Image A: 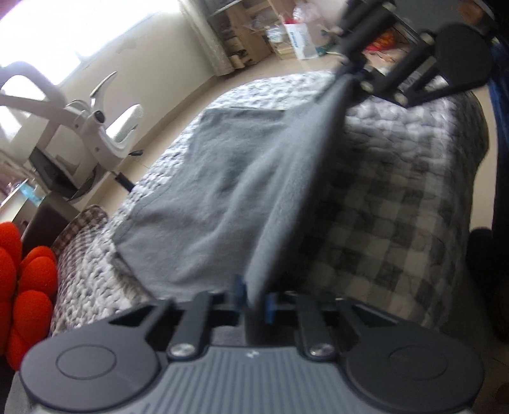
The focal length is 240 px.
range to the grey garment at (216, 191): 24.7 centimetres
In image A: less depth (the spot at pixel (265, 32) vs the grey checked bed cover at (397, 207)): the grey checked bed cover at (397, 207)
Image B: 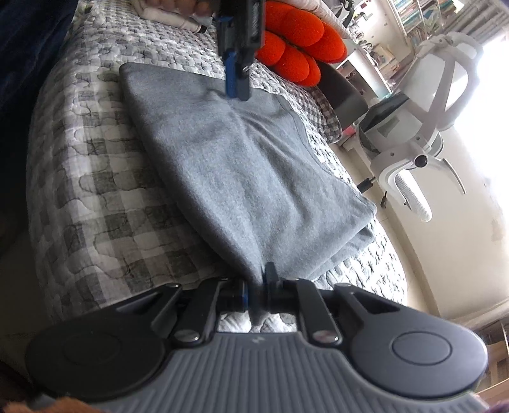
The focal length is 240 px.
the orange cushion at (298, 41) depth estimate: 59.3 centimetres
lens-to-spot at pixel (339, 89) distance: 74.8 centimetres
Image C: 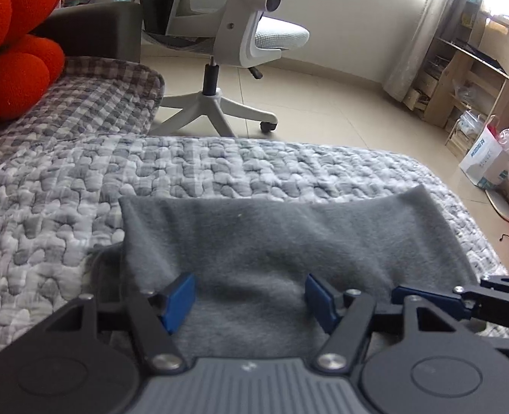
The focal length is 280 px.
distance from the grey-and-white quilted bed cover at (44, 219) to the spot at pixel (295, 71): 219.8 centimetres
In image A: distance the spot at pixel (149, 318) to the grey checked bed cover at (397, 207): 17.8 centimetres
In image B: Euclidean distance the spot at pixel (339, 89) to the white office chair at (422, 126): 34.9 centimetres
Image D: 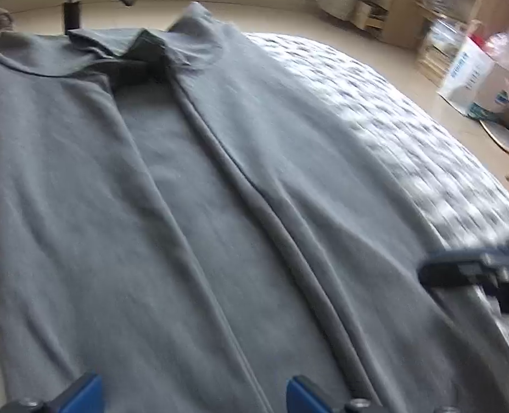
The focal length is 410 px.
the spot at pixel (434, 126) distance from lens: 42.5 centimetres
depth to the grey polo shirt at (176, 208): 22.8 centimetres
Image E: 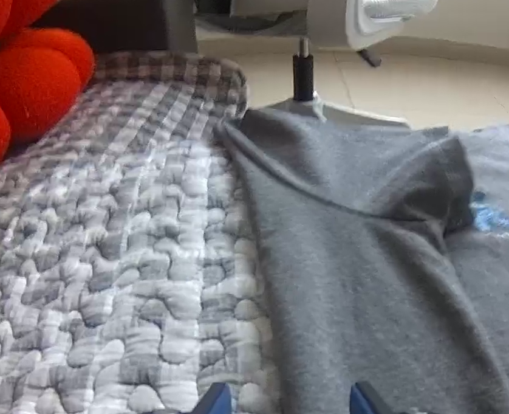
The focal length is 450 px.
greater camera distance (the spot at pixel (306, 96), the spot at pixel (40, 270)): the spot at pixel (306, 96)
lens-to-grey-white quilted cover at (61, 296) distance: 23.6 centimetres
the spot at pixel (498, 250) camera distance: 23.7 centimetres
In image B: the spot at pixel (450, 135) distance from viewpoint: 153.4 centimetres
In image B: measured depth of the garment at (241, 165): 18.8 centimetres
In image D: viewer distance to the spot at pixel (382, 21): 222.0 centimetres
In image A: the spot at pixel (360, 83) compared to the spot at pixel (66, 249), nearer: the spot at pixel (360, 83)
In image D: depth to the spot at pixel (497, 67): 151.5 centimetres
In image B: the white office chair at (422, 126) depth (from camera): 67.7 centimetres
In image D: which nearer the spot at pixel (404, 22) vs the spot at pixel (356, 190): the spot at pixel (356, 190)
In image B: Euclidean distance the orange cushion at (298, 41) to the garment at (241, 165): 65.5 centimetres
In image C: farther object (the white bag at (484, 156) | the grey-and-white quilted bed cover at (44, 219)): the white bag
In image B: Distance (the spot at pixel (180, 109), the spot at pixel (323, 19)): 78.4 centimetres
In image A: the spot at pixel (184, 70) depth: 198.6 centimetres
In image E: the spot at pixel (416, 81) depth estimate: 176.4 centimetres
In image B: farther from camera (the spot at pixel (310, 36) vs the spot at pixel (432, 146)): the spot at pixel (432, 146)
